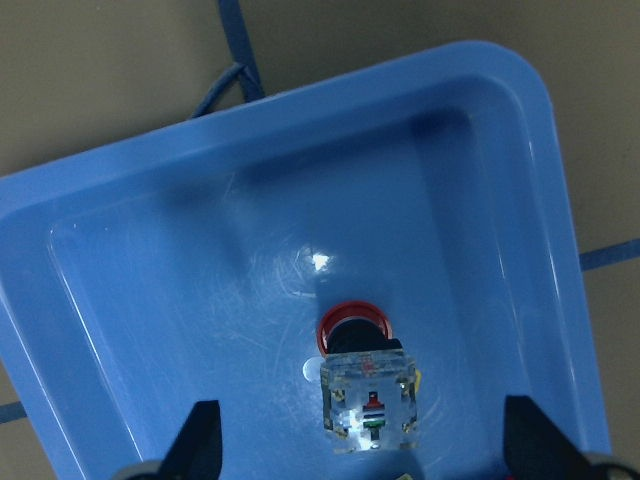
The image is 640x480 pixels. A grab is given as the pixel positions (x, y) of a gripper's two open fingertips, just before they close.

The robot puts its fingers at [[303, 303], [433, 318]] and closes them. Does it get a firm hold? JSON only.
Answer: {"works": false, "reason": "slips"}

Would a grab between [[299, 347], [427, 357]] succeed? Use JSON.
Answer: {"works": true}

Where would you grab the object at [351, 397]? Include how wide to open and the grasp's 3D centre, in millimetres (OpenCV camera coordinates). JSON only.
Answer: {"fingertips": [[295, 380], [427, 371]], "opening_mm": 56, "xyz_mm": [16, 57, 197]}

